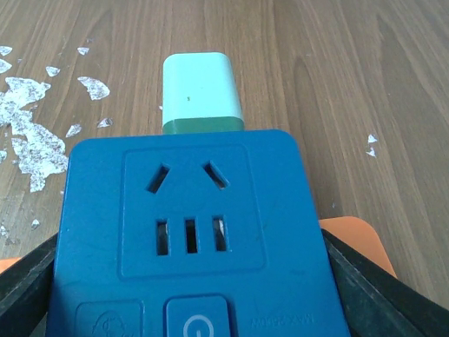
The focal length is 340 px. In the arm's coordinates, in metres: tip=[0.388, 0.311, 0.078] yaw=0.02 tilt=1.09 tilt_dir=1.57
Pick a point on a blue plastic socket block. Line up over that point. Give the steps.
Blue plastic socket block: at (189, 238)
Where the gripper would land: (194, 250)
Offset right in the image ≈ -0.002 m
Offset up in the image ≈ -0.004 m
Image right, in the arm's axes = (cos(yaw), sin(yaw)) = (cos(0.02), sin(0.02)) = (1.000, 0.020)
Image up, in the arm's axes = (-sin(yaw), cos(yaw)) = (-0.020, 1.000)
Move = offset right × image right + offset up × image up = -0.002 × (1.000, 0.020) + (-0.004) × (-0.020, 1.000) = (-0.002, -0.004) m
Target = tip + move = (0.388, 0.311) + (-0.002, -0.004) = (0.386, 0.307) m
Distance to move = √((-0.002)² + (-0.004)²) = 0.004 m
Lined up already (within 0.02 m)? 0.004 < 0.02, so yes
